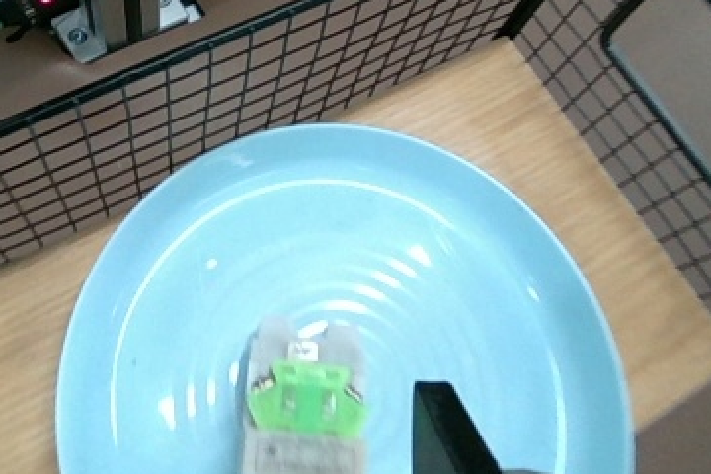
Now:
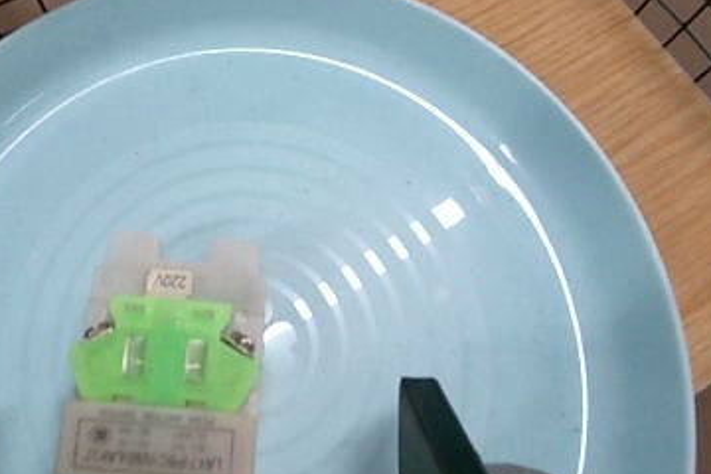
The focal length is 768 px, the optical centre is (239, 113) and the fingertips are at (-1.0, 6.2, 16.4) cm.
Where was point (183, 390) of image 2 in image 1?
[322, 423]
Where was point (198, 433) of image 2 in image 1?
[332, 451]
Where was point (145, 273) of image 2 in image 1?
[286, 344]
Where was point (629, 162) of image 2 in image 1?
[594, 272]
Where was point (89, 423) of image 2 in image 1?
[264, 443]
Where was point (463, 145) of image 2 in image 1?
[484, 255]
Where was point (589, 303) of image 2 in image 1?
[566, 370]
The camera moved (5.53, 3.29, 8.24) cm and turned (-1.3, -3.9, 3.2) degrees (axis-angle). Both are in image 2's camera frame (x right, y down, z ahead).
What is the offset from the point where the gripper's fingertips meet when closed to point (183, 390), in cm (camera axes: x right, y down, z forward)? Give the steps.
In image 1: (322, 423)
Lens distortion: small
With the camera's turn undone = (322, 423) rotated by (1.3, 3.9, -3.2) degrees = (391, 399)
Shift in x = 391 - 183 = 208 px
Pixels from centre = 391 - 239 = 152 px
Depth = (focal length * move right - pixels from centre * move ahead) / shift = (768 * 5.53 - 152 * 8.24) / 208 = (4247.04 - 1252.48) / 208 = 2994.56 / 208 = 14.4 cm
Right of the camera = (x - centre x) * depth / focal length = (183 - 239) * 14.4 / 768 = -1.1 cm
Down from the camera = (y - centre y) * depth / focal length = (390 - 113) * 14.4 / 768 = 5.2 cm
From the fingertips = (right, down, depth) - fingertips = (-1.1, 5.2, 14.4) - (-1.0, 6.2, 16.4) = (-0.1, -1.0, -2.0) cm
Between the fingers? maybe
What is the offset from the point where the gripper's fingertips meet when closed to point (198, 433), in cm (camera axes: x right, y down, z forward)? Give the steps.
In image 1: (332, 451)
Lens distortion: small
With the camera's turn undone = (332, 451) rotated by (1.3, 3.9, -3.2) degrees = (403, 427)
Shift in x = 403 - 198 = 205 px
Pixels from centre = 403 - 239 = 164 px
Depth = (focal length * move right - pixels from centre * move ahead) / shift = (768 * 5.53 - 164 * 8.24) / 205 = (4247.04 - 1351.36) / 205 = 2895.68 / 205 = 14.1 cm
Right of the camera = (x - centre x) * depth / focal length = (198 - 239) * 14.1 / 768 = -0.8 cm
Down from the camera = (y - centre y) * depth / focal length = (433 - 113) * 14.1 / 768 = 5.9 cm
From the fingertips = (right, down, depth) - fingertips = (-0.8, 5.9, 14.1) - (-1.0, 6.2, 16.4) = (0.2, -0.3, -2.3) cm
Between the fingers? yes
